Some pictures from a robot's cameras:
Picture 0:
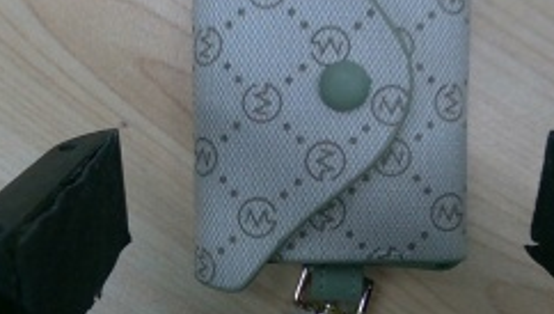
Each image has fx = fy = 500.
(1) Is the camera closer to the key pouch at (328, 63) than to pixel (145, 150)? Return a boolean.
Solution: True
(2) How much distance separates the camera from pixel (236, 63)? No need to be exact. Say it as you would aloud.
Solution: Ten centimetres.
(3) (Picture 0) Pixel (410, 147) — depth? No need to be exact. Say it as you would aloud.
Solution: Eleven centimetres.
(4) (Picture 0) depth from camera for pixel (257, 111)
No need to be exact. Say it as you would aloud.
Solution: Eleven centimetres.
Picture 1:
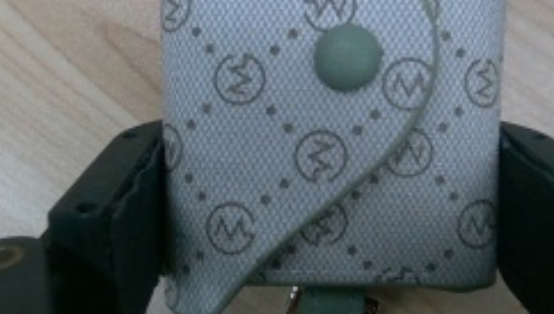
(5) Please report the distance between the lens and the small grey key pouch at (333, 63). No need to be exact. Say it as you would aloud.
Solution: Seven centimetres.
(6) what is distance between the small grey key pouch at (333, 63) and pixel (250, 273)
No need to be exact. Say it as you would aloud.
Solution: Three centimetres.
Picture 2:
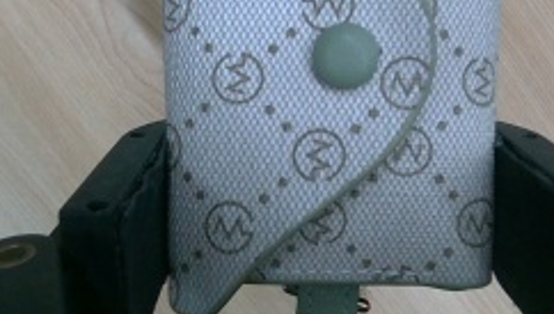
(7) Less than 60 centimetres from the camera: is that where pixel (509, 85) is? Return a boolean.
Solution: True
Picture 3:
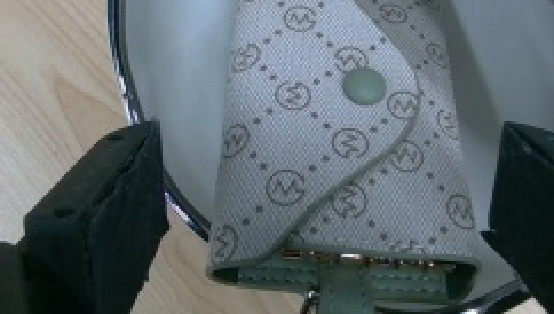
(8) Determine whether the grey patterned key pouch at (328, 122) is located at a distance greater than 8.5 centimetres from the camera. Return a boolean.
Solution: True
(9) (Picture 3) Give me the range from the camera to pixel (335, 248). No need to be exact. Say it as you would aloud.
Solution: Eleven centimetres.
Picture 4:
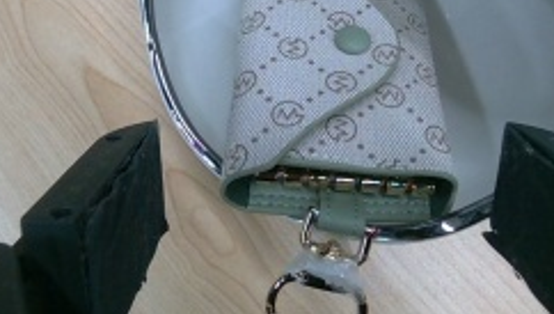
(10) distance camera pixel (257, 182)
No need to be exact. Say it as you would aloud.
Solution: Fourteen centimetres.
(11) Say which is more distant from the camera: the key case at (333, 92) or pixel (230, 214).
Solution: Pixel (230, 214).
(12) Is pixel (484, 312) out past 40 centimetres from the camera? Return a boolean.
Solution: False
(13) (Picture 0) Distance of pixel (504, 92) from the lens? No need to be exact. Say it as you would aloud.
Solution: Thirteen centimetres.
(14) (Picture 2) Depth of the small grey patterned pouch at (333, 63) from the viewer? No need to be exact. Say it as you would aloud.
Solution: Eight centimetres.
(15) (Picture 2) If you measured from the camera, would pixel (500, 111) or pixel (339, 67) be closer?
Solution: Pixel (339, 67).
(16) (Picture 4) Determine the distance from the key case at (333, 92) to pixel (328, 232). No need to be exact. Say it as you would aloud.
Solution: Four centimetres.
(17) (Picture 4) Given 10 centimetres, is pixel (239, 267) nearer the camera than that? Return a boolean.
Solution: False
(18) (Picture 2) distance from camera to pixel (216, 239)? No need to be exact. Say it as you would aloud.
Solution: Eight centimetres.
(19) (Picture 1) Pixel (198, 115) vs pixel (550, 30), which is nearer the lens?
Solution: Pixel (198, 115).
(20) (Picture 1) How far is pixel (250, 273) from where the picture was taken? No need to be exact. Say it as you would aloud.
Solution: Eight centimetres.
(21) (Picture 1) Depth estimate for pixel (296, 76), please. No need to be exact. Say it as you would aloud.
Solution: Seven centimetres.
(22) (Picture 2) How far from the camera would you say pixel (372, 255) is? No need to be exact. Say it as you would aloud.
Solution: Eight centimetres.
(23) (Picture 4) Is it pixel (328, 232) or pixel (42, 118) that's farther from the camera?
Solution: Pixel (42, 118).
